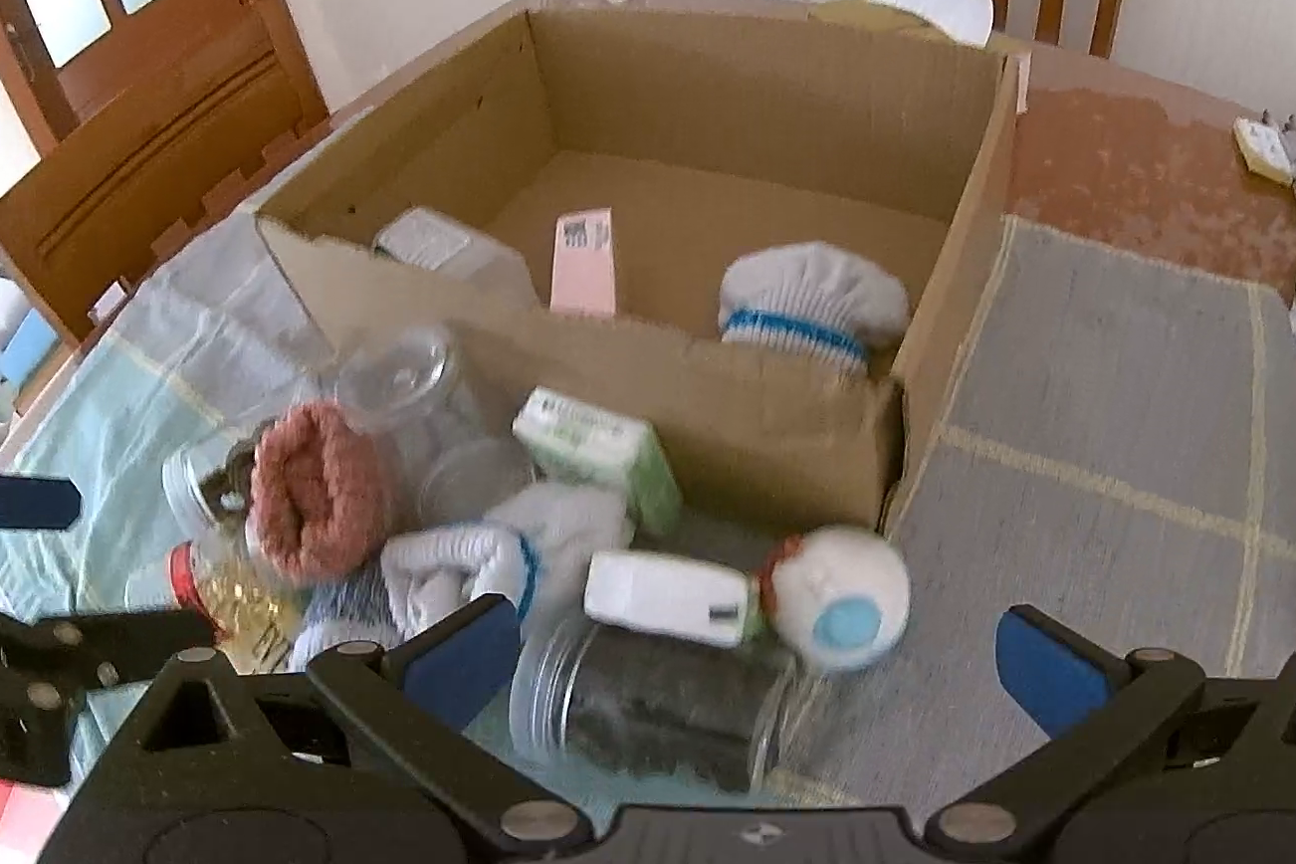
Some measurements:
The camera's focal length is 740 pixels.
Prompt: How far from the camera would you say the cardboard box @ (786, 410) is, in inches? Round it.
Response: From the viewpoint of this photo, the cardboard box @ (786, 410) is 8 inches away.

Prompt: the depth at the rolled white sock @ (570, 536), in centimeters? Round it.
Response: Along the camera's viewing axis, the rolled white sock @ (570, 536) is 22 centimeters out.

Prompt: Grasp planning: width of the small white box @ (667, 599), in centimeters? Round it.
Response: For the small white box @ (667, 599), the width is 2 centimeters.

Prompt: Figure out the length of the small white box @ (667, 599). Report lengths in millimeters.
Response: The length of the small white box @ (667, 599) is about 50 millimeters.

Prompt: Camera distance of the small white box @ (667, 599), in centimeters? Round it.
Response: In this image, the depth of the small white box @ (667, 599) is roughly 20 centimeters.

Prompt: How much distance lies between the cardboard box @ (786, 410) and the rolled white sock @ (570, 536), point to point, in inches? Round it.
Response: The direct distance between the cardboard box @ (786, 410) and the rolled white sock @ (570, 536) works out to 3 inches.

